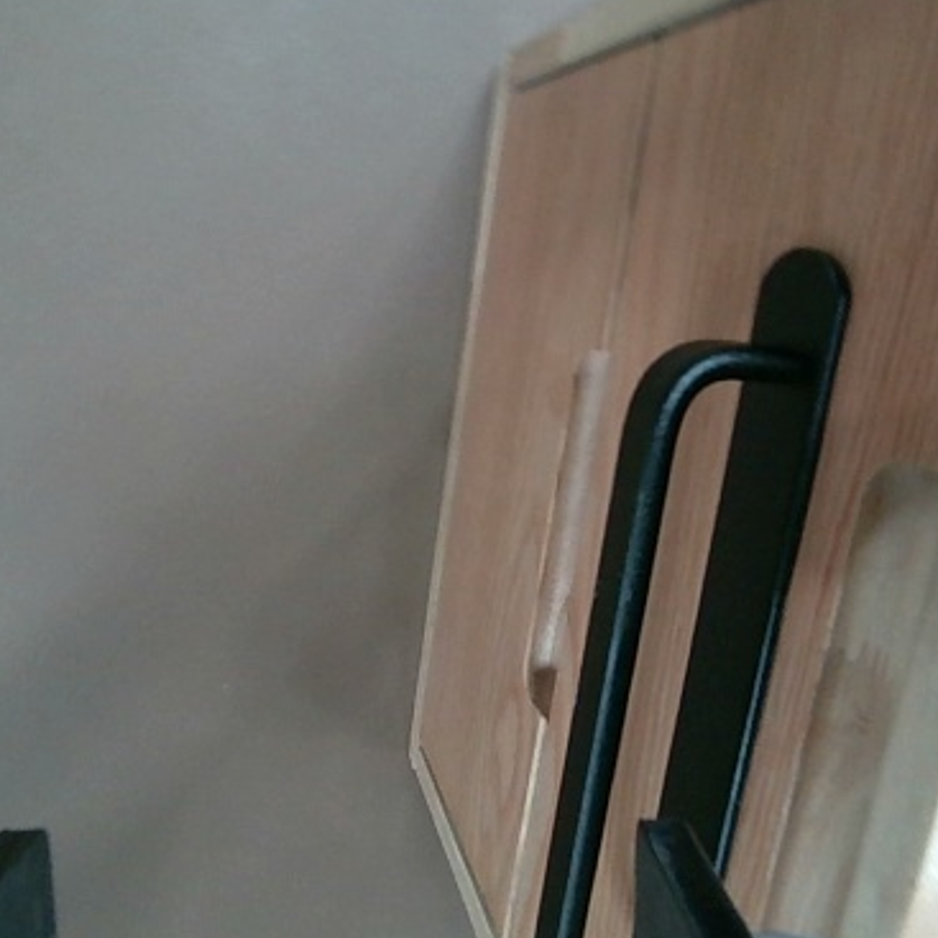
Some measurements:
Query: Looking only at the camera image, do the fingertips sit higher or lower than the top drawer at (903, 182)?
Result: Lower
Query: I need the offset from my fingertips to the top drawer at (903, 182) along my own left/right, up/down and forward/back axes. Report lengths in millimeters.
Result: Right: 102 mm, up: 102 mm, forward: 32 mm
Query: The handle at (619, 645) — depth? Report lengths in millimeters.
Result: Approx. 213 mm
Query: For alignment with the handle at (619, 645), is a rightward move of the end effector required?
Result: Yes
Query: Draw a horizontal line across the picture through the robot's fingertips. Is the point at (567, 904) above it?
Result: No
